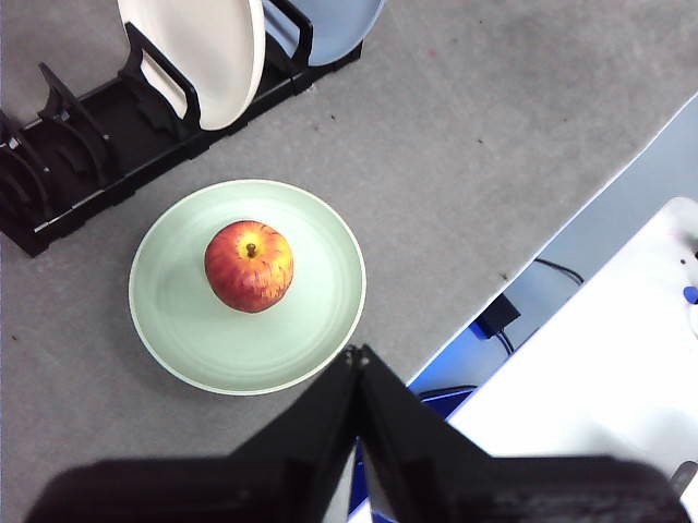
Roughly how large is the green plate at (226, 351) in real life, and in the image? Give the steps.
Actual size ≈ 20.0 cm
Opposite edges: (132, 316), (362, 258)
Size in the image = √((362 − 132)² + (316 − 258)²) = 237 px
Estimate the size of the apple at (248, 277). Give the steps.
Actual size ≈ 7.6 cm
Opposite edges: (248, 220), (248, 312)
Size in the image = 312 − 220 = 92 px
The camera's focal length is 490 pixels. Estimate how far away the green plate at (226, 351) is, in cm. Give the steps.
Distance = focal length × actual size ÷ size in the image = 490 × 20.0 ÷ 237 = 41.4 cm
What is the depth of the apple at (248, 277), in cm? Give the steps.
Distance = focal length × actual size ÷ size in the image = 490 × 7.6 ÷ 92 = 40.5 cm
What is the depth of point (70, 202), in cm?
44.5
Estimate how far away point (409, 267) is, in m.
0.48
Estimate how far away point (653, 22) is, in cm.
66.7
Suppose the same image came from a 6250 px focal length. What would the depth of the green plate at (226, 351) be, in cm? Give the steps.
Distance = focal length × actual size ÷ size in the image = 6250 × 20.0 ÷ 237 = 527.4 cm
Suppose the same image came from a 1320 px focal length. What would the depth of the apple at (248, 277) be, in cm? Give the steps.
Distance = focal length × actual size ÷ size in the image = 1320 × 7.6 ÷ 92 = 109.0 cm
